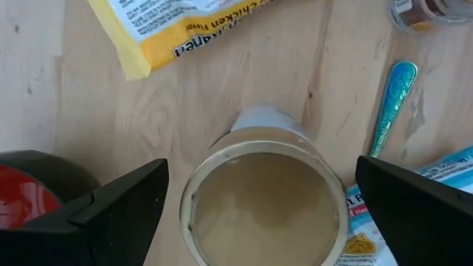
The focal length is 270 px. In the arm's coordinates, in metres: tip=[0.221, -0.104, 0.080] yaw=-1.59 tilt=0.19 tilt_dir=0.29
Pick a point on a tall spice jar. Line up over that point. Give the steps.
Tall spice jar: pixel (260, 195)
Where the gripper would land: (260, 165)
Offset right in the image ≈ -0.001 m
Offset up in the image ≈ -0.003 m
Image right, in the arm's axes = (cos(yaw), sin(yaw)) = (cos(-1.59), sin(-1.59)) = (-0.019, -1.000)
Image up, in the arm's axes = (-sin(yaw), cos(yaw)) = (1.000, -0.019)
Move = offset right × image right + offset up × image up = -0.001 × (-0.019, -1.000) + (-0.003) × (1.000, -0.019) = (-0.003, 0.001) m
Goal = tip + move = (0.221, -0.104) + (-0.003, 0.001) = (0.218, -0.103) m
Length of the move = √((-0.003)² + 0.001²) = 0.003 m
Lined up before the move (within 0.02 m)? 0.003 < 0.02, so yes
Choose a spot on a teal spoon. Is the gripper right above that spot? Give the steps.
Teal spoon: pixel (390, 102)
Where the gripper would land: (260, 165)
Offset right in the image ≈ 0.092 m
Offset up in the image ≈ 0.016 m
Image right, in the arm's axes = (cos(yaw), sin(yaw)) = (cos(-1.59), sin(-1.59)) = (-0.019, -1.000)
Image up, in the arm's axes = (-sin(yaw), cos(yaw)) = (1.000, -0.019)
Move = offset right × image right + offset up × image up = 0.092 × (-0.019, -1.000) + 0.016 × (1.000, -0.019) = (0.014, -0.092) m
Goal = tip + move = (0.221, -0.104) + (0.014, -0.092) = (0.235, -0.196) m
Length of the move = √(0.014² + (-0.092)²) = 0.093 m
Lined up (within 0.02 m)? 0.093 ≥ 0.02, so no
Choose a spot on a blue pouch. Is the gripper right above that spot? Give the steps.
Blue pouch: pixel (459, 170)
Where the gripper would land: (260, 165)
Offset right in the image ≈ 0.125 m
Offset up in the image ≈ -0.024 m
Image right, in the arm's axes = (cos(yaw), sin(yaw)) = (cos(-1.59), sin(-1.59)) = (-0.019, -1.000)
Image up, in the arm's axes = (-sin(yaw), cos(yaw)) = (1.000, -0.019)
Move = offset right × image right + offset up × image up = 0.125 × (-0.019, -1.000) + (-0.024) × (1.000, -0.019) = (-0.026, -0.125) m
Goal = tip + move = (0.221, -0.104) + (-0.026, -0.125) = (0.195, -0.229) m
Length of the move = √((-0.026)² + (-0.125)²) = 0.128 m
Lined up (within 0.02 m)? 0.128 ≥ 0.02, so no
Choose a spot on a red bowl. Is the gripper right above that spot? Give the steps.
Red bowl: pixel (8, 195)
Where the gripper would land: (260, 165)
Offset right in the image ≈ -0.167 m
Offset up in the image ≈ -0.044 m
Image right, in the arm's axes = (cos(yaw), sin(yaw)) = (cos(-1.59), sin(-1.59)) = (-0.019, -1.000)
Image up, in the arm's axes = (-sin(yaw), cos(yaw)) = (1.000, -0.019)
Move = offset right × image right + offset up × image up = -0.167 × (-0.019, -1.000) + (-0.044) × (1.000, -0.019) = (-0.041, 0.168) m
Goal = tip + move = (0.221, -0.104) + (-0.041, 0.168) = (0.180, 0.064) m
Length of the move = √((-0.041)² + 0.168²) = 0.173 m
Lined up (within 0.02 m)? 0.173 ≥ 0.02, so no
